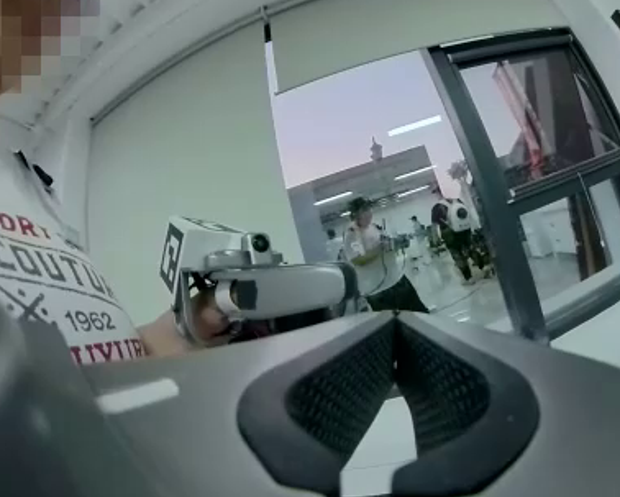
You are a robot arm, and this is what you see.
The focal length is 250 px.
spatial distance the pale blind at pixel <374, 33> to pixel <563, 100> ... 108.0 cm.
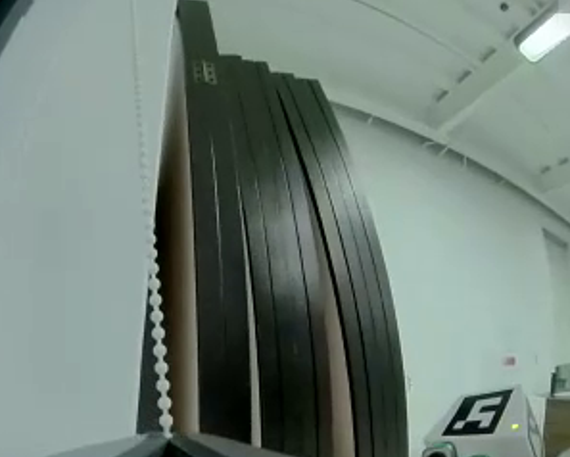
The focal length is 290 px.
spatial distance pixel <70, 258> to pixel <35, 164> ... 12.1 cm.
